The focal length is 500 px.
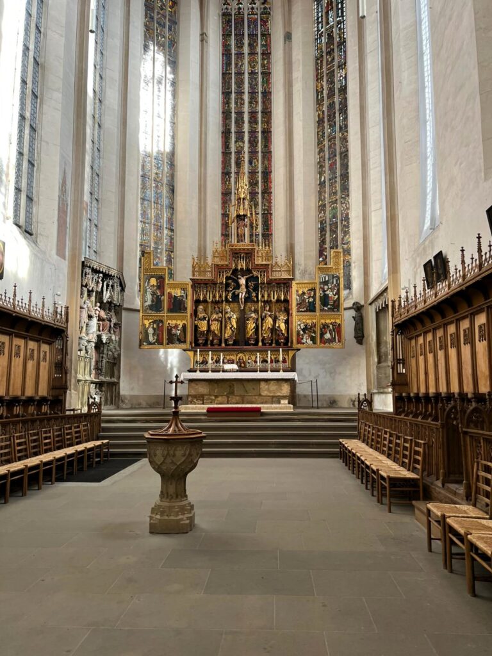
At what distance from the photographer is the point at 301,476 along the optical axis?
29.2 ft

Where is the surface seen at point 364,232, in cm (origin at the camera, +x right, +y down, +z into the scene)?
(498, -403, 2125)

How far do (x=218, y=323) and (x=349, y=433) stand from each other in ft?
22.1

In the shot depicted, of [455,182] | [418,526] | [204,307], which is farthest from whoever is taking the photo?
[204,307]

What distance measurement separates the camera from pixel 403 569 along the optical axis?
424cm

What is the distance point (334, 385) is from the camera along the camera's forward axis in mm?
22047

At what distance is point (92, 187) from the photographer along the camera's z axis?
68.9 ft

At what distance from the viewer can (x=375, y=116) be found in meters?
19.9

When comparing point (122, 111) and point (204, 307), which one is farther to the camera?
point (122, 111)

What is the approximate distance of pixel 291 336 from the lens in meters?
17.3

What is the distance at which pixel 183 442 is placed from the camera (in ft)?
17.9

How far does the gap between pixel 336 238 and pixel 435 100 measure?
10752mm

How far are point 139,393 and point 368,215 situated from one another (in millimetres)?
12174

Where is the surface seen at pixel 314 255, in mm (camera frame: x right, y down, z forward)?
(3229, -3409, 23656)

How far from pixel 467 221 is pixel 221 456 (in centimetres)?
741

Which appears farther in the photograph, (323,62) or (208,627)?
(323,62)

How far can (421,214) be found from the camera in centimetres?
1432

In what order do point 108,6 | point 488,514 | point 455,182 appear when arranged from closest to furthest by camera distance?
point 488,514, point 455,182, point 108,6

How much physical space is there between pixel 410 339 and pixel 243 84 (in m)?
19.4

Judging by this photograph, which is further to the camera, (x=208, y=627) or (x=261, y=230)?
(x=261, y=230)

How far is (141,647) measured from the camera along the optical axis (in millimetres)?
2930

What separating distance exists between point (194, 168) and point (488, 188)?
1756 centimetres

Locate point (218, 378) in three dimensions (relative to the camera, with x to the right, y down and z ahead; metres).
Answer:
(-0.87, 1.57, 15.80)
